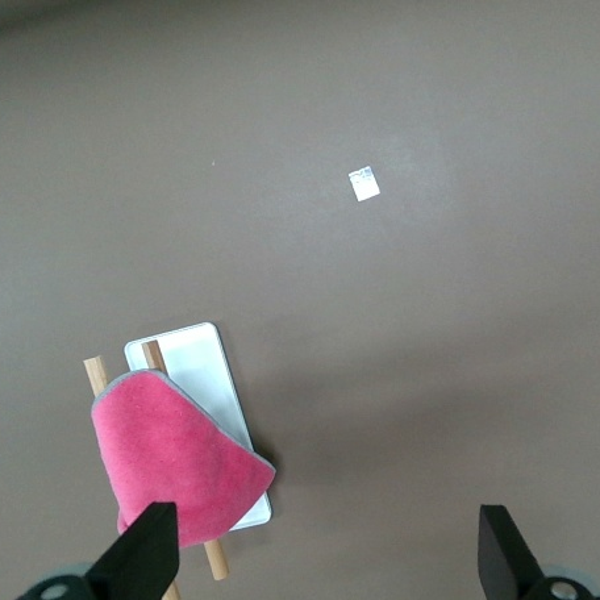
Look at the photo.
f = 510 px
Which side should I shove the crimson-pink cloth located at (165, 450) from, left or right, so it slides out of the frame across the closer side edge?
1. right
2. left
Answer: 1
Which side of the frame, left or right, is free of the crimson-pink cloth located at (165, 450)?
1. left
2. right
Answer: 2
